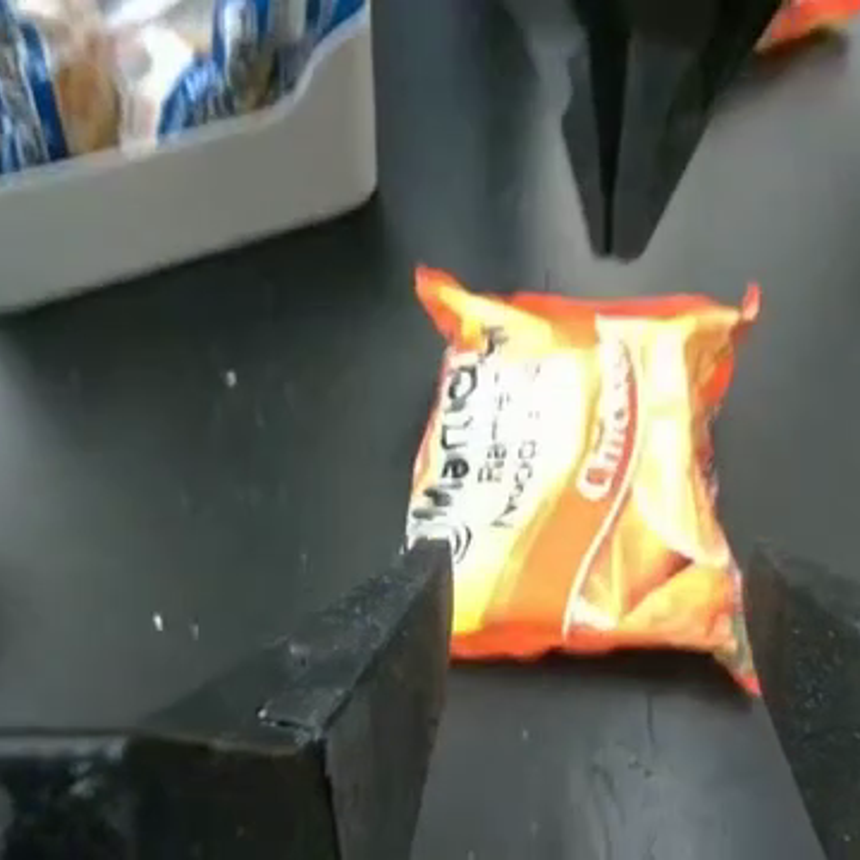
1. Quick one: depth of the orange Maruchan noodle packet at pixel column 562, row 481? I need it in inches. Leave out the unit.
8.3
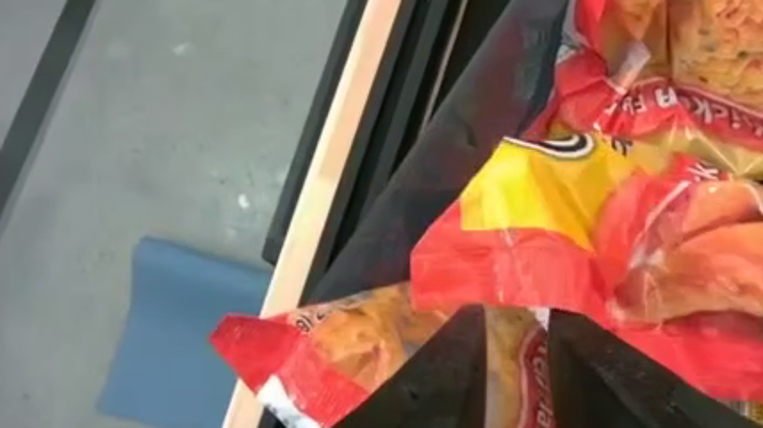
2. Quick one: depth of the orange Maruchan noodle packet at pixel column 758, row 11? I need it in inches. Leave out the unit.
5.8
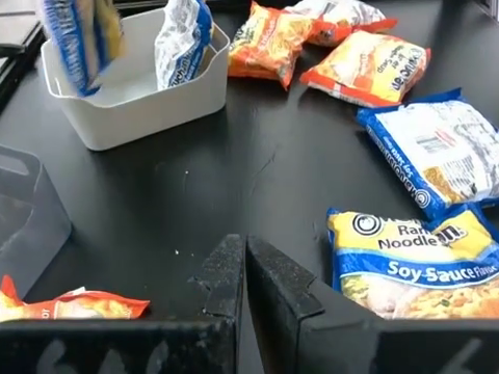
3. Quick one: depth of the blue-and-yellow packet at pixel column 440, row 269? I need it in inches. Leave out the unit.
8.9
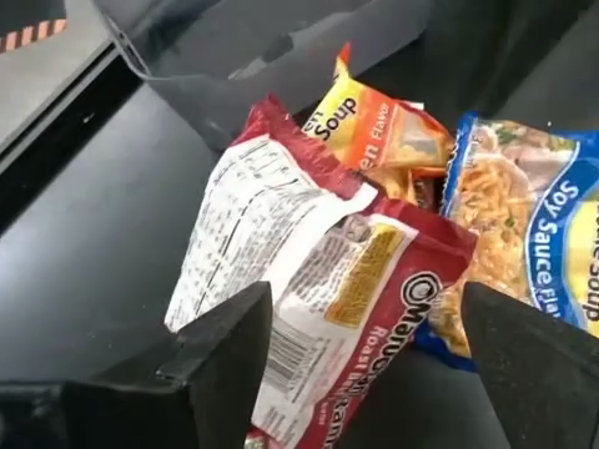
4. Quick one: depth of the red-and-white packet at pixel column 357, row 256? I need it in inches. Leave out the unit.
5.6
